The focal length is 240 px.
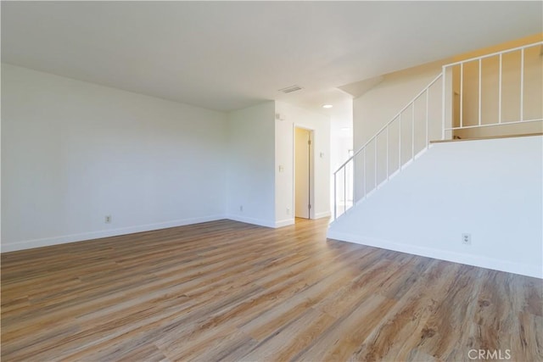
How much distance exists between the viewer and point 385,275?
2.62 metres

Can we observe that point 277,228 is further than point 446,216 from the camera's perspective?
Yes

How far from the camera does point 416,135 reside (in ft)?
13.4

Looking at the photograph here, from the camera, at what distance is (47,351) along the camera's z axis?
4.94 ft

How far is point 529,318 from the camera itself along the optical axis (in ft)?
5.93

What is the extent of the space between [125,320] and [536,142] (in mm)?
4155

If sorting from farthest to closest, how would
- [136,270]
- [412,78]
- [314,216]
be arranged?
[314,216], [412,78], [136,270]

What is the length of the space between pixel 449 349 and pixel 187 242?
3420mm

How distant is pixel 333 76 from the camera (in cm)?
359

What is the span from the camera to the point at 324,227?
4988 mm

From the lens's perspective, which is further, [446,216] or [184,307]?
[446,216]

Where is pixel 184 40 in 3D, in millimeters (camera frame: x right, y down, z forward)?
(-943, -1527, 2652)

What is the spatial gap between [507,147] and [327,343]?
2847 millimetres

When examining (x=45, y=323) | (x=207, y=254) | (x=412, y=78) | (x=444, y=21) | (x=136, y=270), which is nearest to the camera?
(x=45, y=323)

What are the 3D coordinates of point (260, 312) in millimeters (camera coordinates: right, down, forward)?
(-83, 1030, 1915)

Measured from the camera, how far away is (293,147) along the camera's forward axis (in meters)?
5.26

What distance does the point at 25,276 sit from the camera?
2.60m

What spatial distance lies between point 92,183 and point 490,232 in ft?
18.4

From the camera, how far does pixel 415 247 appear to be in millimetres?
3270

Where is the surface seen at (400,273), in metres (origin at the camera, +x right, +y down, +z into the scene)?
(1.40, 1.01, 2.66)

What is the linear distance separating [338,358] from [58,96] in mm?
4857

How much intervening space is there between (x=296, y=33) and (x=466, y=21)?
160 cm
